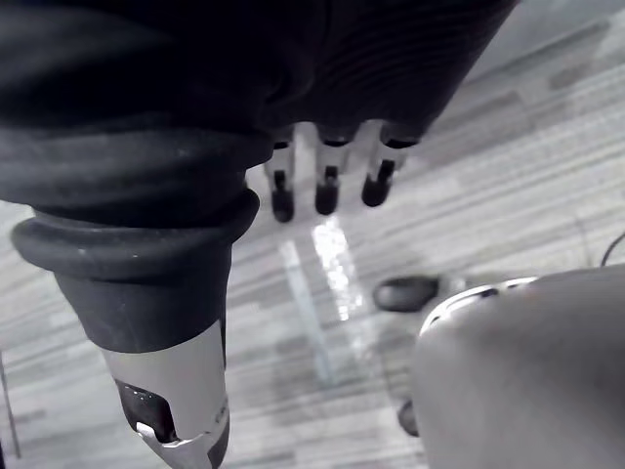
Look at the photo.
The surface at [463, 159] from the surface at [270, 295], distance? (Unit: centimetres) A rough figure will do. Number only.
48

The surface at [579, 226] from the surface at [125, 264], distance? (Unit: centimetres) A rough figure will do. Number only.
69

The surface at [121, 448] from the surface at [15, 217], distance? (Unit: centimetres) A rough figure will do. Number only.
75

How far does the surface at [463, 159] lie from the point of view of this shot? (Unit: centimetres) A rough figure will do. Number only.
56

